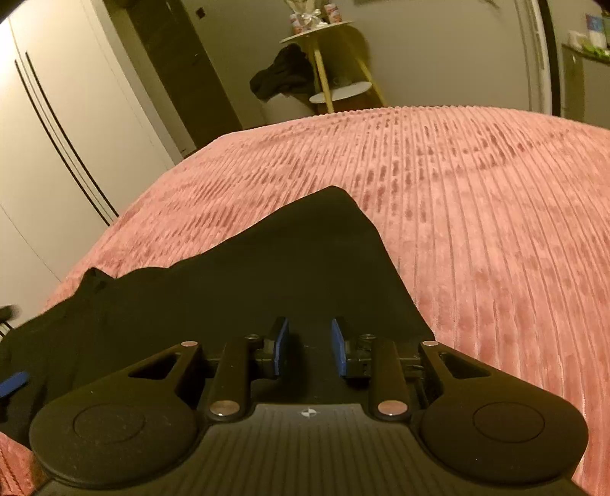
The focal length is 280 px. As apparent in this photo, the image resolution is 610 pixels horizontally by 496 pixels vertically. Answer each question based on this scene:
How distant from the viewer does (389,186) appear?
0.245 metres

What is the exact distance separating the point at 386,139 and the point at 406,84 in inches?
60.27

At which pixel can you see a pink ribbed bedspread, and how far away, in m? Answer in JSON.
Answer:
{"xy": [477, 214], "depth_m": 0.187}

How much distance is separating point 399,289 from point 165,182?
0.535 m

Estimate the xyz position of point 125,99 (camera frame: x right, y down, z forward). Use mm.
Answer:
(-907, -784, 1016)

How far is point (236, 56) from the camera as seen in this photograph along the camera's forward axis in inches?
72.30

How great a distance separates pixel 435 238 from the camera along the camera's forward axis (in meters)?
0.187

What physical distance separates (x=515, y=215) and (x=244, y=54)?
236.5 cm

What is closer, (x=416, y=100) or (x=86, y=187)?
(x=86, y=187)

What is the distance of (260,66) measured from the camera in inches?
71.83

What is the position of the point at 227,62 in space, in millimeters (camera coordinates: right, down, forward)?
(-704, -1671, 1929)

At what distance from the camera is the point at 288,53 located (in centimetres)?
146.3

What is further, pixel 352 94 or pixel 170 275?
pixel 352 94

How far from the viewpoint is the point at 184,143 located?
259.4 cm

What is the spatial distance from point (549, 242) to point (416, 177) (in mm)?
135

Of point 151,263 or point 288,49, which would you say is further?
point 288,49

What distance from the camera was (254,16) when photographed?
1473 mm

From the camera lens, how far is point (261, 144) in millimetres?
446
